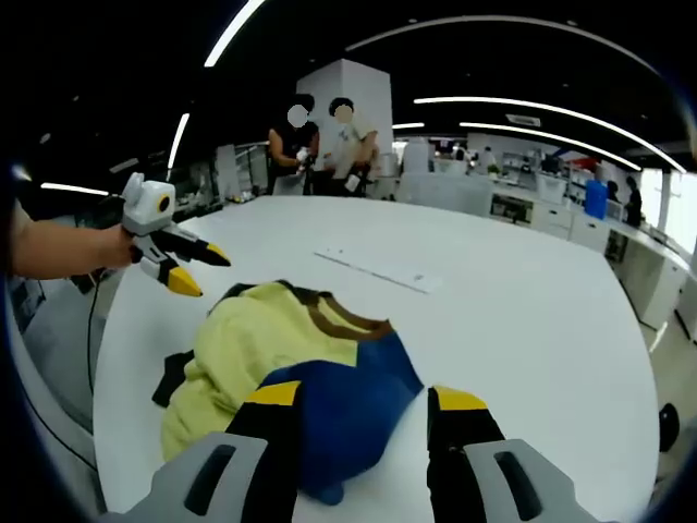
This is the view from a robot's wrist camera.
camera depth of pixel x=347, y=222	726 millimetres
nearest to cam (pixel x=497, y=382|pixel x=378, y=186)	Pixel x=497, y=382
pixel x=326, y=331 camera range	276 millimetres
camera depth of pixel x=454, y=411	75 millimetres
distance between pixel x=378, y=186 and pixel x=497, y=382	2870 millimetres
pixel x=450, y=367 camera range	219 millimetres
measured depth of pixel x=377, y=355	232 millimetres
